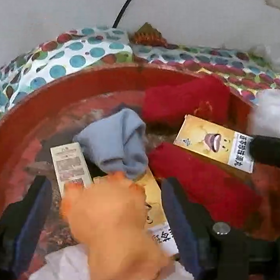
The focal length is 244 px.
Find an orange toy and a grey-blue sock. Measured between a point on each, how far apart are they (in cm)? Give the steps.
Orange toy: pixel (116, 232), depth ~ 12.4 cm
Grey-blue sock: pixel (120, 144), depth ~ 18.1 cm
Offset across the image ~ 4.3 cm
Depth offset = 18.1 - 12.4 = 5.7 cm
Distance = sqrt(offset across the image**2 + depth offset**2) = sqrt(4.3**2 + 5.7**2) = 7.1 cm
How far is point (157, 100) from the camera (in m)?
0.274
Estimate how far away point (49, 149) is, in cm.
26.2
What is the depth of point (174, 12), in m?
0.412
